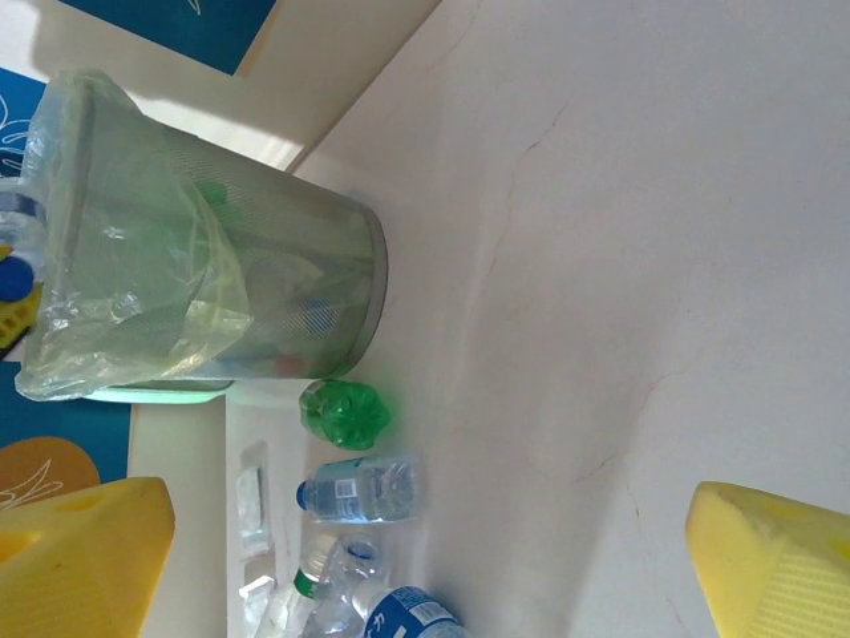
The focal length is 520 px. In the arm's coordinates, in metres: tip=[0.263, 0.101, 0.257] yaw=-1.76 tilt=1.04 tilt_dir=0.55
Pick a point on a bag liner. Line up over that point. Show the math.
Bag liner: at (121, 306)
Spot straight below the gripper: (813, 466)
Error right in the picture ≈ -0.342 m
Error up in the picture ≈ 0.105 m
Picture right, in the arm's axes = (cos(yaw), sin(yaw)) = (cos(-1.76), sin(-1.76)) = (-0.188, -0.982)
Picture up, in the arm's axes = (-sin(yaw), cos(yaw)) = (0.982, -0.188)
Move = error right × picture right + error up × picture up = -0.342 × (-0.188, -0.982) + 0.105 × (0.982, -0.188) = (0.167, 0.316) m
Goal = tip + move = (0.263, 0.101) + (0.167, 0.316) = (0.430, 0.417) m
Length of the move = √(0.167² + 0.316²) = 0.357 m
Lined up to begin with (within 0.02 m)? 0.357 ≥ 0.02, so no
